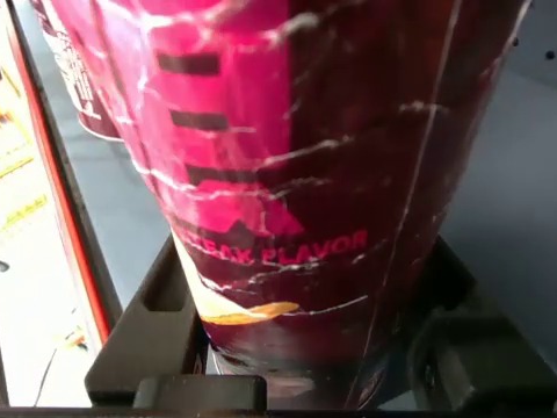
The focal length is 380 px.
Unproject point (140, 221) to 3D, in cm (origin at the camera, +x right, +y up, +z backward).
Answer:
(-7.8, -0.7, -21.4)

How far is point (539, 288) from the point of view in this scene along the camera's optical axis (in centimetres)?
16.4

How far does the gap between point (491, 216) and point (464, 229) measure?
0.016 m

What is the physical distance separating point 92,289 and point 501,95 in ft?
0.905

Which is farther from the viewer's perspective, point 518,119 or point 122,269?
point 518,119

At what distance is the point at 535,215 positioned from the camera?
0.190 m

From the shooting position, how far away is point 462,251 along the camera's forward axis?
0.181 m

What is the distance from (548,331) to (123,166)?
0.786 feet

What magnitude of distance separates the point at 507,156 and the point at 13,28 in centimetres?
46.4

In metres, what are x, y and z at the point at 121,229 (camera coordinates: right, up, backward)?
(-0.089, -0.011, -0.212)

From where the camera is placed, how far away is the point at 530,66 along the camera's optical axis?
0.833 ft

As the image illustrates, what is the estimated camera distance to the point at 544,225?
0.185m

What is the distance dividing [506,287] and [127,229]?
0.629 feet

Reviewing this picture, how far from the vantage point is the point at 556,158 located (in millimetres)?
212

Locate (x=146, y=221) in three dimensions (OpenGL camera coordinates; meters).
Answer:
(-0.075, -0.007, -0.213)

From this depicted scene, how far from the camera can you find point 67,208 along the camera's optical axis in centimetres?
22.3

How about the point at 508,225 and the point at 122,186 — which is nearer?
the point at 508,225

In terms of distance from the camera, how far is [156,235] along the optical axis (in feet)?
0.676

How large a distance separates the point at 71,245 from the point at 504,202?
0.232m

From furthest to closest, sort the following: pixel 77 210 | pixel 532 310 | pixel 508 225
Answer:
pixel 77 210
pixel 508 225
pixel 532 310

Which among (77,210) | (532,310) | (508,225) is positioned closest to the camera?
(532,310)

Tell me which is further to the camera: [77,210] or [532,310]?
[77,210]

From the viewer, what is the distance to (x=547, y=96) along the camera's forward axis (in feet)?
0.811
